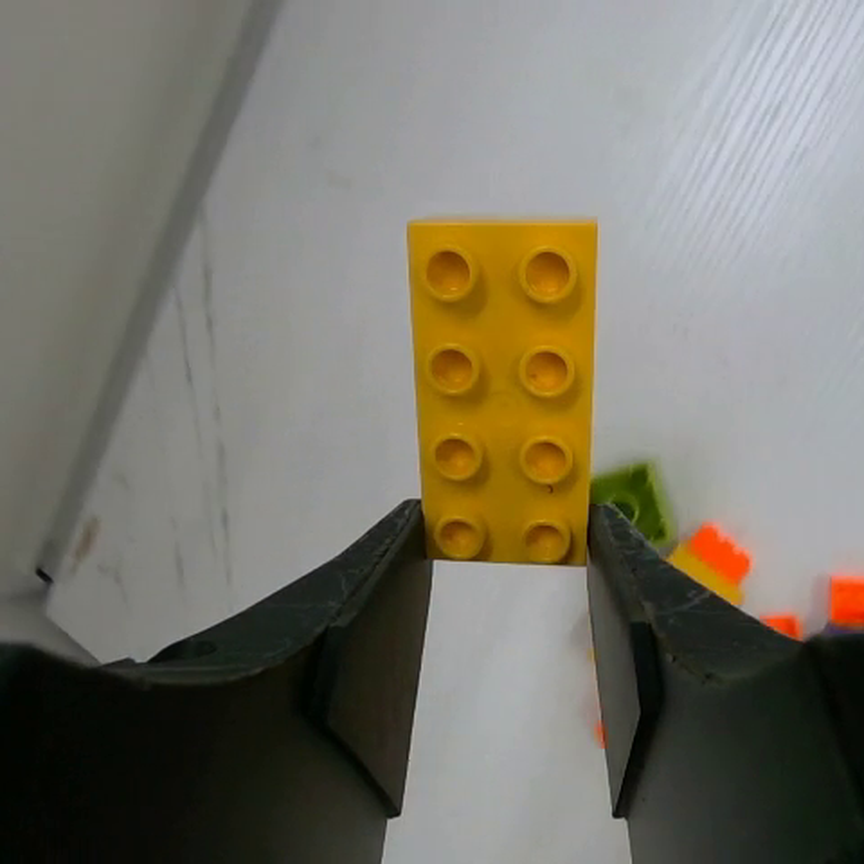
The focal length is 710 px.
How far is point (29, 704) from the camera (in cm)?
3.8
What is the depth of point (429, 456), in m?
0.131
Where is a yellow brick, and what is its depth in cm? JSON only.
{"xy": [499, 288], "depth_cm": 12.1}
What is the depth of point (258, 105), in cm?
34.2
